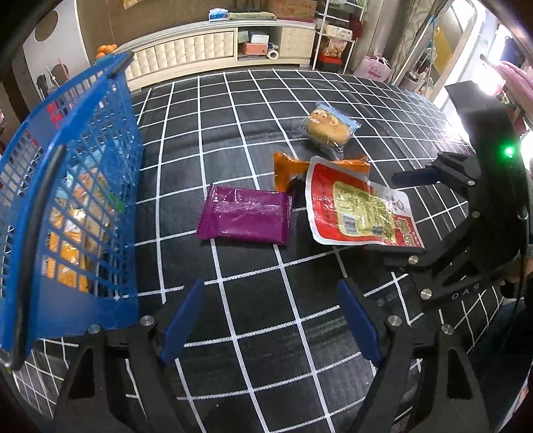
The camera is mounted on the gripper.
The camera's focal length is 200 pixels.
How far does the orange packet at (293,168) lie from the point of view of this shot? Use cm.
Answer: 17.5 centimetres from the camera.
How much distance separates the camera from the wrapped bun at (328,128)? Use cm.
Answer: I'd estimate 21.6 centimetres.
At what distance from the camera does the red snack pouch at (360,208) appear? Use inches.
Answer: The depth is 6.9 inches.
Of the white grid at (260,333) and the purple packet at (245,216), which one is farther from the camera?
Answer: I'd go with the purple packet.
